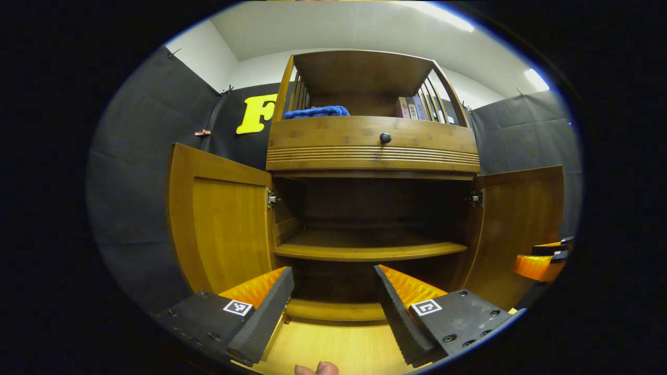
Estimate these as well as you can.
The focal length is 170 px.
For my depth test, please say which of point [358, 113] and point [346, 260] is the farther object.
Answer:
point [358, 113]
What is the distance between the camera and the blue cloth located at [318, 112]? Measure in cm. Leave out the unit.
Answer:
43
If I drew a straight line from the wooden shoe cabinet located at [372, 151] to the blue cloth located at [318, 112], how long would it be? Measure in cm. Leave out the unit.
Answer:
22
Estimate the distance that separates point [346, 260] and point [388, 124]. Measure in cm. Leave out the unit.
Answer:
38
